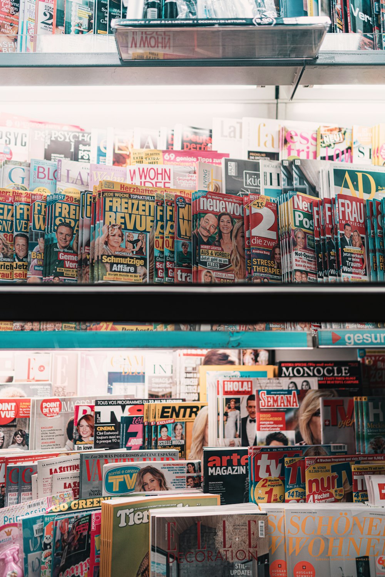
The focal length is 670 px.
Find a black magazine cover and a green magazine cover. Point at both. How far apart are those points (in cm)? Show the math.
Black magazine cover: pixel (226, 474), depth ≈ 154.9 cm
Green magazine cover: pixel (63, 238), depth ≈ 165.4 cm
Offset across the image ≈ 68.5 cm
Depth offset = 165.4 - 154.9 = 10.5 cm
Straight-line distance = √(offset across the image² + depth offset²) = √(68.5² + 10.5²) = 69.3 cm
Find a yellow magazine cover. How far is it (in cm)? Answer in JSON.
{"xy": [126, 232], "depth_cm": 160.8}
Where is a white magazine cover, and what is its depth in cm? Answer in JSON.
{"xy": [56, 422], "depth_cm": 182.1}
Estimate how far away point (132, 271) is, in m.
1.601
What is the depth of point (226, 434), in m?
1.848
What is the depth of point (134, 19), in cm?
158.9
